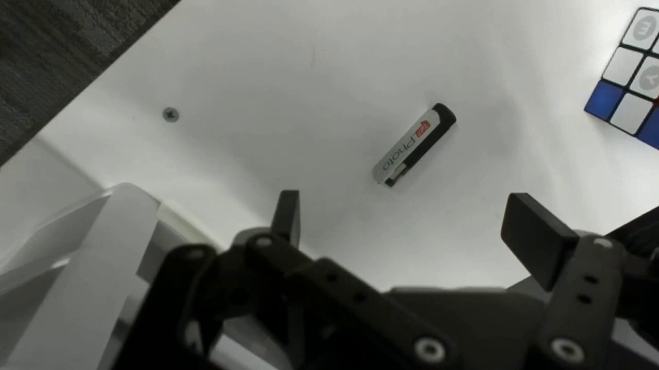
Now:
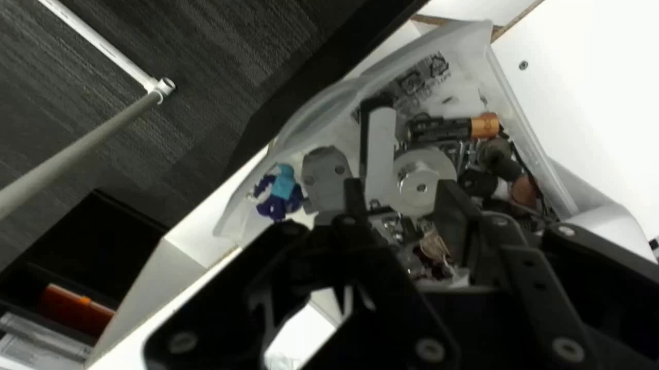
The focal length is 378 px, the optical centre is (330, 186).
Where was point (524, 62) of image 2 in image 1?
[171, 111]
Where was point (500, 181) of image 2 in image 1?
out of view
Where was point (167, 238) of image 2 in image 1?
out of view
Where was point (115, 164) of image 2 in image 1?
out of view
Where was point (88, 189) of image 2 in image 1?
out of view
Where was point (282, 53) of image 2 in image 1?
[133, 19]
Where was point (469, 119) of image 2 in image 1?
out of view
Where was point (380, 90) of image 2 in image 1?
out of view
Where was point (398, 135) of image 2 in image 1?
out of view
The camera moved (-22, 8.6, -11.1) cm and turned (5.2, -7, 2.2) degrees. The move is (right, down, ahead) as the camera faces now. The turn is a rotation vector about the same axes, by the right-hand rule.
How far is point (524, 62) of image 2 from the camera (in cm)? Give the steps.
Same point in image 1: (171, 111)
Lens distortion: small
Without the rotation = (171, 111) rotated by (-5.2, 7, -2.2) degrees = (223, 153)
Disparity in x = 223 - 524 = -301 px
Pixels from centre = 223 - 330 = -107 px
Depth = (focal length × move right - pixels from centre × move ahead) / disparity = (378 × (-22) - (-107) × (-11.1)) / (-301) = (-8316 - 1187.7) / (-301) = -9503.7 / (-301) = 31.6 cm
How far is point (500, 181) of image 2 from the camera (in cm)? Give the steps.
Same point in image 1: out of view, so can't triangulate
Estimated depth ≈ 22.8 cm
